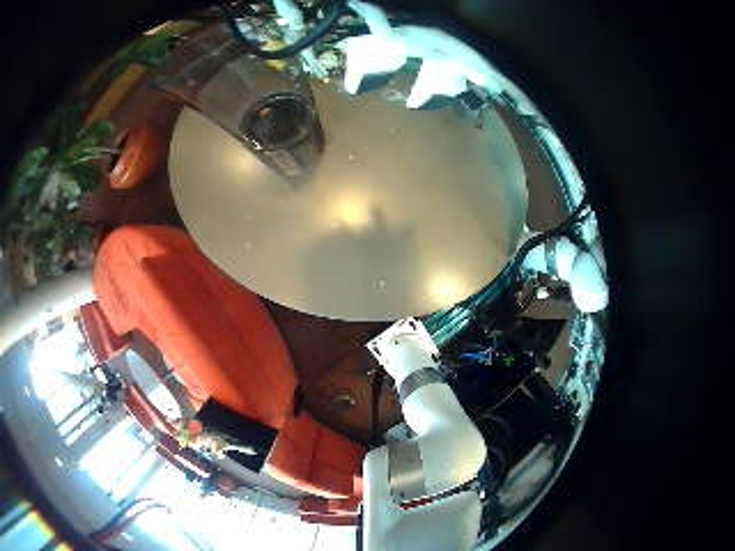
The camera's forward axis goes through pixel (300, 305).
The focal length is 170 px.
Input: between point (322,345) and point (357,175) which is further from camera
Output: Point (322,345)
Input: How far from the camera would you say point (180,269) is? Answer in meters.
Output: 0.750 m
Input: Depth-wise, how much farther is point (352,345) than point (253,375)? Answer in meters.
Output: 0.364 m
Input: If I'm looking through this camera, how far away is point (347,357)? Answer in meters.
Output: 1.191 m
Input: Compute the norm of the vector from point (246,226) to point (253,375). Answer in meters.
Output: 0.705 m
